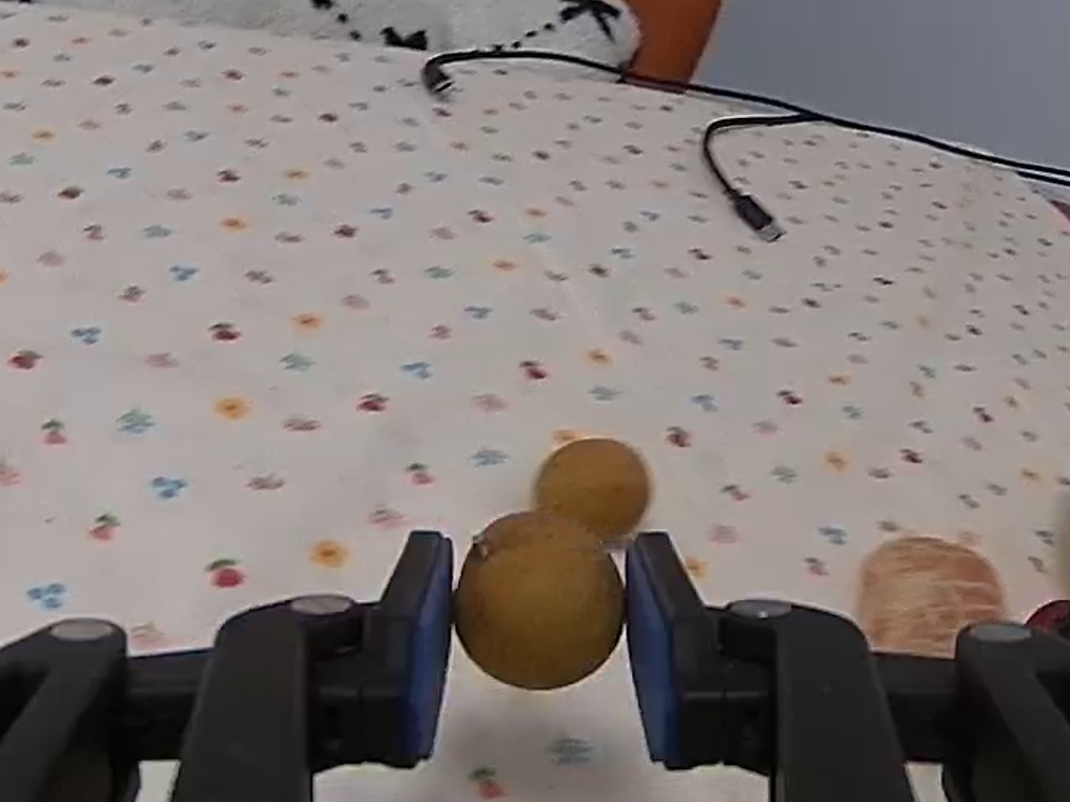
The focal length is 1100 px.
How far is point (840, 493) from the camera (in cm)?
31.3
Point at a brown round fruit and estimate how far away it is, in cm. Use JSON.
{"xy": [593, 482], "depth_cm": 25.3}
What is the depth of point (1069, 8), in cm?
115.8
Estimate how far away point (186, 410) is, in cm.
25.4
